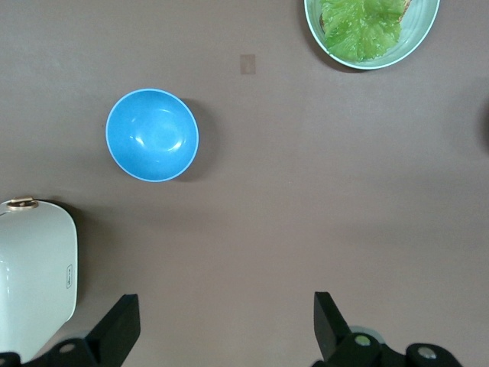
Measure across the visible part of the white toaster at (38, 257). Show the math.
Actual size ≈ 22.8 cm
Opposite edges: (38, 200), (38, 350)
Size in the image = 350 - 200 = 150 px
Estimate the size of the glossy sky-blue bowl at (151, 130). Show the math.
Actual size ≈ 13.5 cm
Opposite edges: (152, 89), (152, 181)
Size in the image = 181 - 89 = 92 px
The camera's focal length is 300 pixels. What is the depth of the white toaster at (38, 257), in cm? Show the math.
Distance = focal length · actual size / size in the image = 300 · 22.8 / 150 = 45.6 cm
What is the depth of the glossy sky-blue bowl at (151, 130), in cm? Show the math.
Distance = focal length · actual size / size in the image = 300 · 13.5 / 92 = 44.0 cm
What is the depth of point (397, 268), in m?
0.54
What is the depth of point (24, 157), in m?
0.49
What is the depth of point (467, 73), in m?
0.47
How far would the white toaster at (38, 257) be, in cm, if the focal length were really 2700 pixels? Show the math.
Distance = focal length · actual size / size in the image = 2700 · 22.8 / 150 = 410.4 cm
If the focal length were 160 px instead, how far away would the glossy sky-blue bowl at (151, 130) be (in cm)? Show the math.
Distance = focal length · actual size / size in the image = 160 · 13.5 / 92 = 23.5 cm
